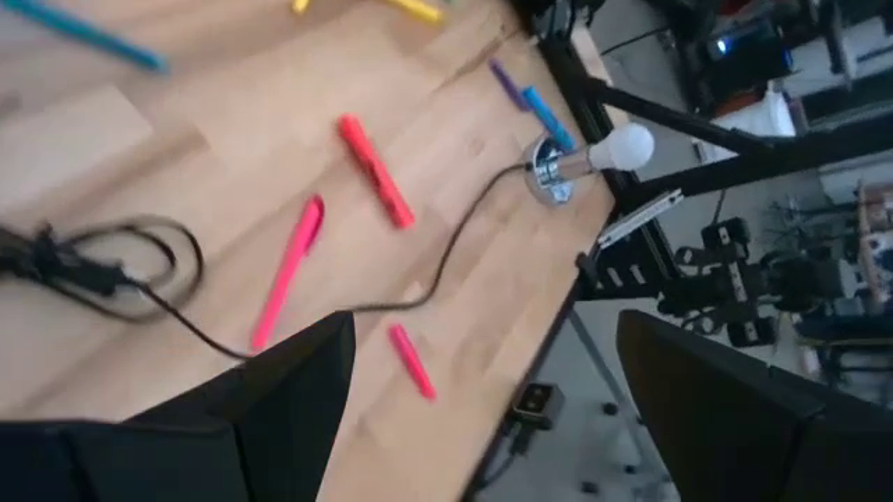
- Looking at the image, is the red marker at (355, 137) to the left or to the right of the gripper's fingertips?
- Left
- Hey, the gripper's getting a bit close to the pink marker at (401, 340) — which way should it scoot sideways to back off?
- Right
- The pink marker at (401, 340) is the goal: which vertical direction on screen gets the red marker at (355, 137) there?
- Down
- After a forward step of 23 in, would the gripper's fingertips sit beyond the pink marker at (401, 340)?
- Yes
